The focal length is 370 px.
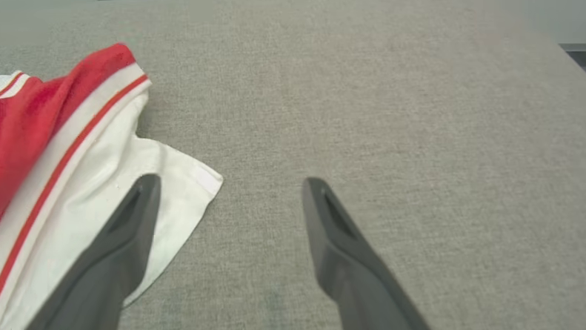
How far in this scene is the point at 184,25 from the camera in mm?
301

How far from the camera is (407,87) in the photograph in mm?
265

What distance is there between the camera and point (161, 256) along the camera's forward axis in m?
0.173

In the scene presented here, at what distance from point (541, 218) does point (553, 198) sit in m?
0.018

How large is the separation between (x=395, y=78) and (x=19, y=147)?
23.6 centimetres

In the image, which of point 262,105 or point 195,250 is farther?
point 262,105

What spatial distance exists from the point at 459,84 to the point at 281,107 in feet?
0.418

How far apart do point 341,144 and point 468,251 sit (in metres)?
0.087

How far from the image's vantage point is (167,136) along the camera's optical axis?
0.218 m

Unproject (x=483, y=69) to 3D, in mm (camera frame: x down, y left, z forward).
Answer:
(-70, -137, 286)

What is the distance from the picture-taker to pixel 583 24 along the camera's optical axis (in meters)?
0.742

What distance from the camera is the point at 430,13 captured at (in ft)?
1.087

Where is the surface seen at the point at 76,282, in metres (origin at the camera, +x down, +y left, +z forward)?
(0.023, 0.042, 0.064)

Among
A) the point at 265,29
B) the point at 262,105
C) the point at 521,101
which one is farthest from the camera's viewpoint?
the point at 265,29

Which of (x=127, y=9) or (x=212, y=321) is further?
(x=127, y=9)

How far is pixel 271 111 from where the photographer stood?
0.784 ft

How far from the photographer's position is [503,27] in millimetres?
328

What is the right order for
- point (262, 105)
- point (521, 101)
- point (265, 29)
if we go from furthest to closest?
point (265, 29), point (521, 101), point (262, 105)

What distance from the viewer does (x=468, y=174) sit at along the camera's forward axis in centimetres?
22.5

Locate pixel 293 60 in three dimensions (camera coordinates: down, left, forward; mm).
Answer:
(-78, 0, 274)

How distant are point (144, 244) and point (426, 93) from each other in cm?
22.9

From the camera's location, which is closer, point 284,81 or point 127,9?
point 284,81

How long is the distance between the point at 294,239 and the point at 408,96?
134mm
